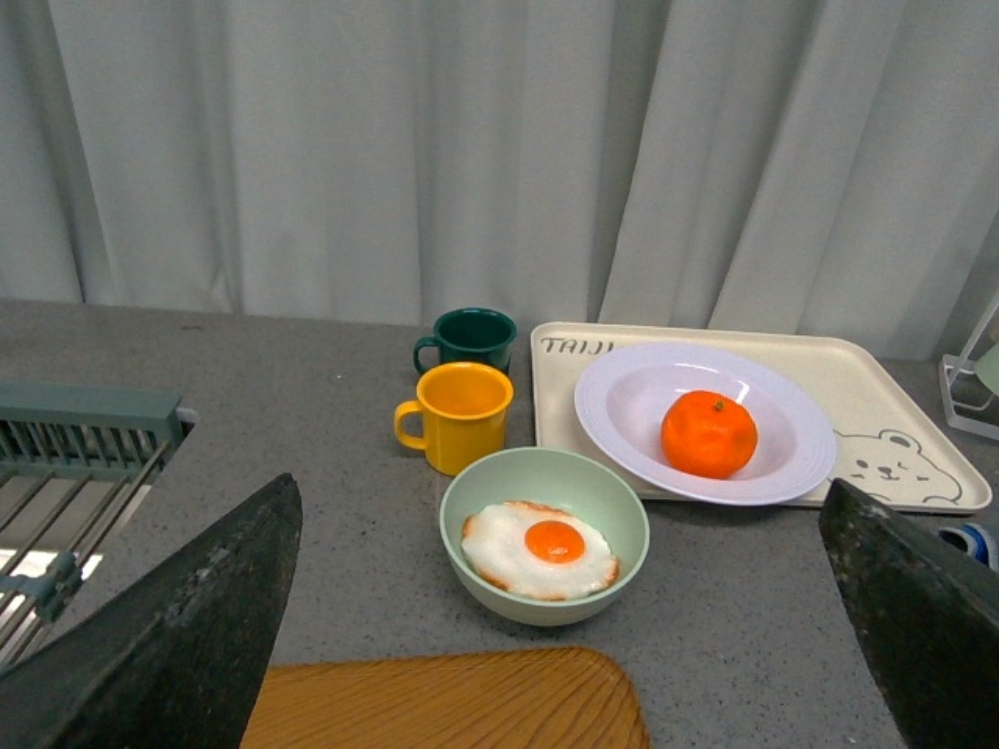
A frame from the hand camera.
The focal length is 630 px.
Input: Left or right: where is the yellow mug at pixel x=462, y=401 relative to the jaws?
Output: Left
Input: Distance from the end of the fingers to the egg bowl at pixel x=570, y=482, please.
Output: 36.5 centimetres
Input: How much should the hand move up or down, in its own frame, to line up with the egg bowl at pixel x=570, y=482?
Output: 22.7 centimetres down
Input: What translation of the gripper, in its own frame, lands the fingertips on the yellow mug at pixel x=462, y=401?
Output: 4.0 centimetres to the left, 21.2 centimetres down and 37.4 centimetres forward
